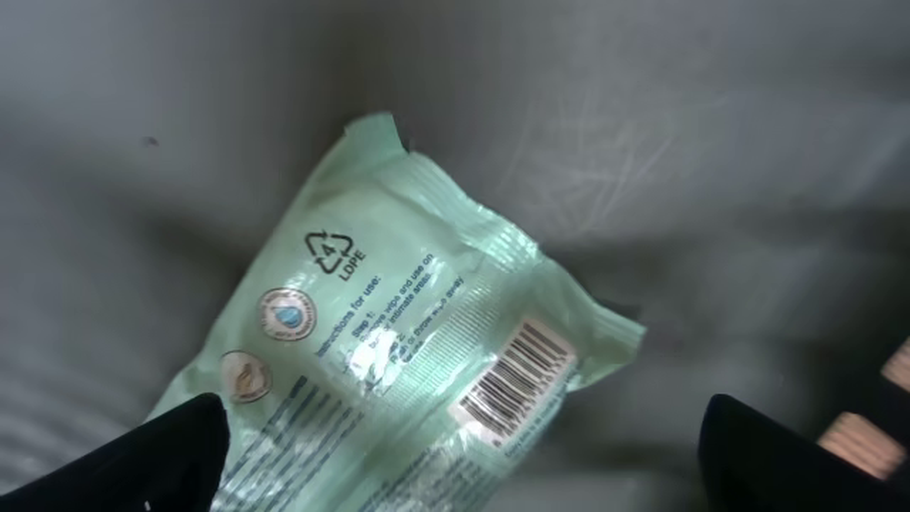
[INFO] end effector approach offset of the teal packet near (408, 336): 0.6 inches.
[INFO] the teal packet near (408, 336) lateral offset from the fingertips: Left 0.4 inches.
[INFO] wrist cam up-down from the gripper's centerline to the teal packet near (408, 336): Up 0.4 inches.
